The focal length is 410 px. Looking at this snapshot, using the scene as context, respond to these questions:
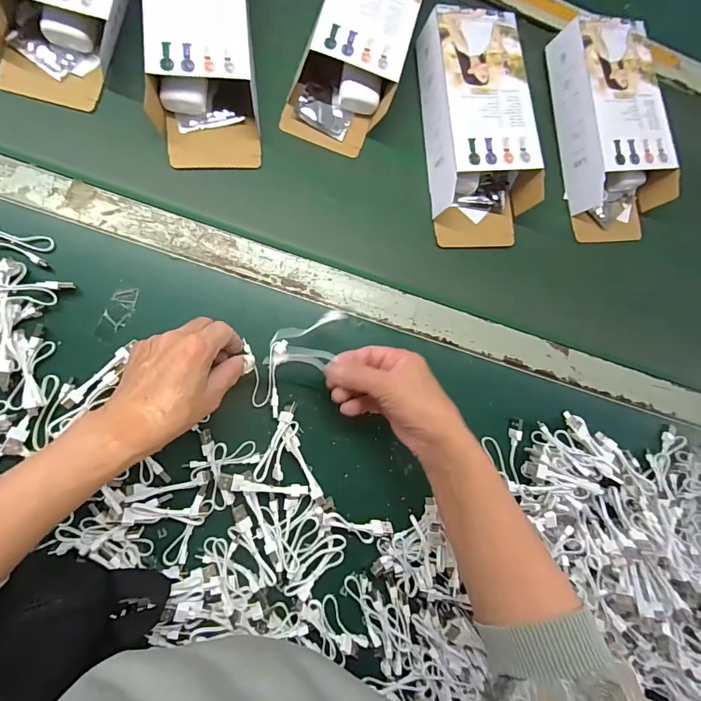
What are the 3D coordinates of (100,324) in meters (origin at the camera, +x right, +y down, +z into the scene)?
(-0.239, -0.025, 0.379)

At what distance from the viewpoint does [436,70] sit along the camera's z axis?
453mm

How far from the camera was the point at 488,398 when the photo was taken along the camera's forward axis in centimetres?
46.1

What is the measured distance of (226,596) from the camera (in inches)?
14.48

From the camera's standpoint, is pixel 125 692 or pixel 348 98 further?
pixel 348 98

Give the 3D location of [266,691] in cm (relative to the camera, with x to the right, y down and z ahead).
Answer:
(-5.7, 22.3, 27.7)

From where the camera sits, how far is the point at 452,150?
0.440 m

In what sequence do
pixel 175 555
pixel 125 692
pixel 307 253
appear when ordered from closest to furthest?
pixel 125 692, pixel 175 555, pixel 307 253

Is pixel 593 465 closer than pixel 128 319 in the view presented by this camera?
No

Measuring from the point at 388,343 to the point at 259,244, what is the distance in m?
0.170

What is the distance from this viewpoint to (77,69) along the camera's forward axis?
1.311ft

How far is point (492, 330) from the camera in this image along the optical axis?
0.467 m

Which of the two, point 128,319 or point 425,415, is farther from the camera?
point 128,319

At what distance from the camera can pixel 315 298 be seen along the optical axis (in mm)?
433

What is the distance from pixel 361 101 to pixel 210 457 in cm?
40.6

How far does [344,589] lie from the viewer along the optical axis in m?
0.405

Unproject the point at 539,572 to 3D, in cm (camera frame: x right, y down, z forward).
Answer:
(13.2, 15.6, 30.7)

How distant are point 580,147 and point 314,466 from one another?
1.566ft

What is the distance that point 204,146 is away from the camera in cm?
42.4

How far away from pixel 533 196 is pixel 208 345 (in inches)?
15.19

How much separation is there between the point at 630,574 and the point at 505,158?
0.421 metres

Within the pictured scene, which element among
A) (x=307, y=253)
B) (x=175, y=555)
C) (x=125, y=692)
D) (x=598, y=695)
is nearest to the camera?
(x=125, y=692)

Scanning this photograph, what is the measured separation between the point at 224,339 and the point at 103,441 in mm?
114
